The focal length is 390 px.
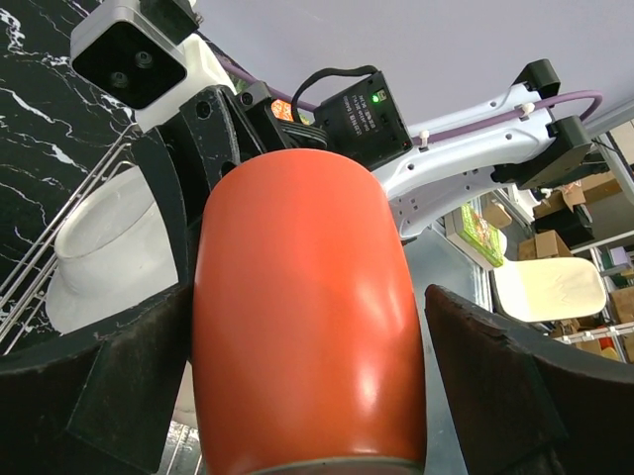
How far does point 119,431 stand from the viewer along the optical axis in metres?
0.091

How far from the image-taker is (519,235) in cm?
373.3

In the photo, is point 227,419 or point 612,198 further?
point 612,198

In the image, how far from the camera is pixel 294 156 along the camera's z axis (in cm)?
13.6

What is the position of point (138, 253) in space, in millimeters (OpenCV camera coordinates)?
(-139, 10, 296)

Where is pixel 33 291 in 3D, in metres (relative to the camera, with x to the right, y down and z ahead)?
(-0.288, 0.051, 0.385)

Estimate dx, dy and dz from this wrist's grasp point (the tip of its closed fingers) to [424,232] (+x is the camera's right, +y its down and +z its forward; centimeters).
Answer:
(26.6, -4.2, 81.3)

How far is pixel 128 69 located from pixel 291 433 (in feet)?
0.613

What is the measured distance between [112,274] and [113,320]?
8.74 inches

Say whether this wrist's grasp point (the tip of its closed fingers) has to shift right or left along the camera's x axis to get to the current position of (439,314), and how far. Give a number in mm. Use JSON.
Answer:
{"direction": "right", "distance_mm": 45}

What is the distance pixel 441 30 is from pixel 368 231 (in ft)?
2.325

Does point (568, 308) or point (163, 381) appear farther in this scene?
point (568, 308)

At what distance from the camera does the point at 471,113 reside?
14.36 inches

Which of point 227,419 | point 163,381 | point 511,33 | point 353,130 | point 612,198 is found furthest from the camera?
point 612,198

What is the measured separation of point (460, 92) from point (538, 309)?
67.37 inches

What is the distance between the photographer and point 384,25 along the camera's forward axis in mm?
695

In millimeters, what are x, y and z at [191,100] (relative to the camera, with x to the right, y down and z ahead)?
(-59, -66, 179)

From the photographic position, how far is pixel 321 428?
0.086m

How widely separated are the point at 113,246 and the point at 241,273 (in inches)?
8.86

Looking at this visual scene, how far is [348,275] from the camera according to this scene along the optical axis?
107mm

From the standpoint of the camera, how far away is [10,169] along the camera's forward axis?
1.357 ft

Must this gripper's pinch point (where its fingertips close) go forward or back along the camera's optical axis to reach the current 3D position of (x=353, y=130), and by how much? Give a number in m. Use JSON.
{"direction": "forward", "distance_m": 0.100}

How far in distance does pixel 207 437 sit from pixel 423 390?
5.9 cm

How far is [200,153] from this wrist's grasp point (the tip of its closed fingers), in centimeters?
8.4

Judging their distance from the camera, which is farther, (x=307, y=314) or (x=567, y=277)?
(x=567, y=277)

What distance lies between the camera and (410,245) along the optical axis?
2.932ft

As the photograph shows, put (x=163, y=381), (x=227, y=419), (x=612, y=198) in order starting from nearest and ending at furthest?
(x=227, y=419)
(x=163, y=381)
(x=612, y=198)
